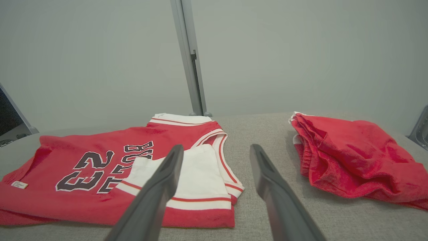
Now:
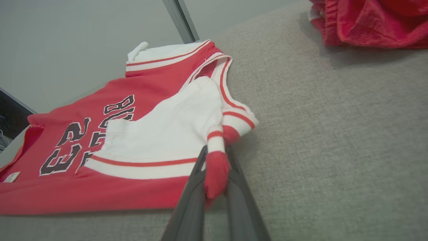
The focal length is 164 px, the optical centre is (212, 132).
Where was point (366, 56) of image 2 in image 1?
[327, 193]
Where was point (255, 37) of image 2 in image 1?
[252, 141]
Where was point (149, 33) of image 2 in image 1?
[164, 90]
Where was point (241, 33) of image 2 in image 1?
[242, 131]
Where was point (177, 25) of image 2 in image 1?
[190, 91]
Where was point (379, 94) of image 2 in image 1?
[331, 231]
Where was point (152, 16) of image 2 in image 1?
[172, 80]
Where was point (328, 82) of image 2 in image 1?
hidden
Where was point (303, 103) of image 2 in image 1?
hidden
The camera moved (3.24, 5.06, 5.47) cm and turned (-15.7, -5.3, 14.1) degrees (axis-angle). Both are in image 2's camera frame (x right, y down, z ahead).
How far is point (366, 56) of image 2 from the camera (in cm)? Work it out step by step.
In image 1: (327, 193)
Lens distortion: too large to triangulate
Depth by eye ≈ 14.2 cm
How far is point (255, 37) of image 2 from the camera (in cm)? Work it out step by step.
In image 1: (252, 141)
Lens distortion: small
Without the rotation = (252, 141) rotated by (15.7, 5.3, -14.1) degrees = (265, 83)
Shift in y = 83 - 37 = 46 px
Pixels from centre = 83 - 132 = -49 px
Depth = (focal length * move down - pixels from centre * move ahead) / shift = (164 * 5.06 - (-49) * 5.47) / 46 = (829.84 - (-268.03)) / 46 = 1097.87 / 46 = 23.9 cm
